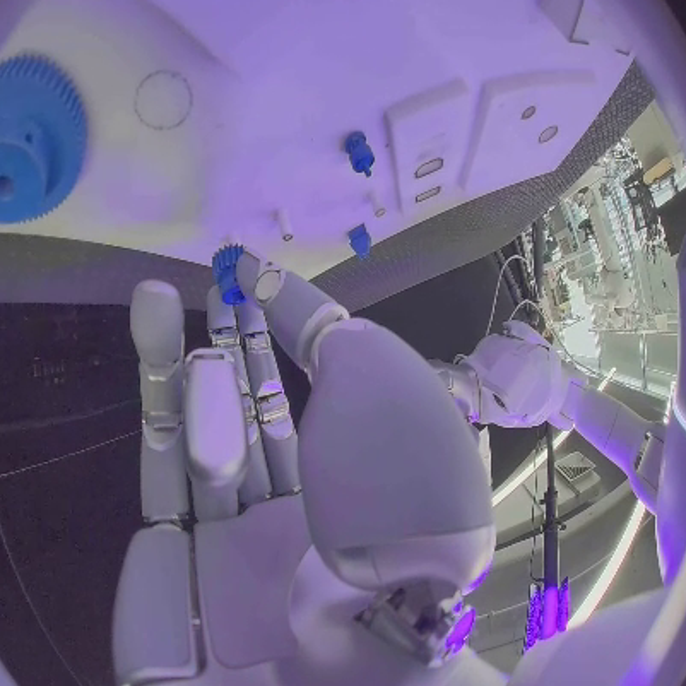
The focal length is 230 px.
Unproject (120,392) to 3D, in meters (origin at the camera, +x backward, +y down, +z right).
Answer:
(-0.461, 0.111, -0.641)

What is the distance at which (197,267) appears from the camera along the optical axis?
18.8 cm

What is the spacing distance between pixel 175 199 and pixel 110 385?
2.214ft

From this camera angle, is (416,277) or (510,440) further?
(510,440)

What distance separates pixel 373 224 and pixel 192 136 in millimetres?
193

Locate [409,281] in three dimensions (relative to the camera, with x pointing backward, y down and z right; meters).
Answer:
(-0.595, -0.131, 0.178)

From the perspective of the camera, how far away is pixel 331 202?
0.570ft

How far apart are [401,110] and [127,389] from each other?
2.611 feet

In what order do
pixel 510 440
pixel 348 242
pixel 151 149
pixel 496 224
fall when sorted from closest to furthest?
pixel 151 149, pixel 348 242, pixel 496 224, pixel 510 440

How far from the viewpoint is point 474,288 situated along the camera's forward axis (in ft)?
2.366

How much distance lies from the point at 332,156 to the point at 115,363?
0.741m

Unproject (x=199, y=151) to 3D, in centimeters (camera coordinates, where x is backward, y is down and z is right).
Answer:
(-8.3, -7.6, -6.7)

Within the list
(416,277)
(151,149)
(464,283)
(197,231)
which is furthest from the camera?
(464,283)

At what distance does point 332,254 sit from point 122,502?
0.723m

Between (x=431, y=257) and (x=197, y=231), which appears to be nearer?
(x=197, y=231)

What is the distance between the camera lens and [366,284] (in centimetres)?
48.2

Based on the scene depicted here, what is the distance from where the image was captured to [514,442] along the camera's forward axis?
1.171 meters

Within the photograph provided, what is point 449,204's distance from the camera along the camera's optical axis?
24.3 centimetres

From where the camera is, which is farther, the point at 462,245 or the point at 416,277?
the point at 416,277

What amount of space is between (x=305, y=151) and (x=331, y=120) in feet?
0.072

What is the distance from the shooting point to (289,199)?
15.1cm

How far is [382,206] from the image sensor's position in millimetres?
177

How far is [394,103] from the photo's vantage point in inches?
3.98
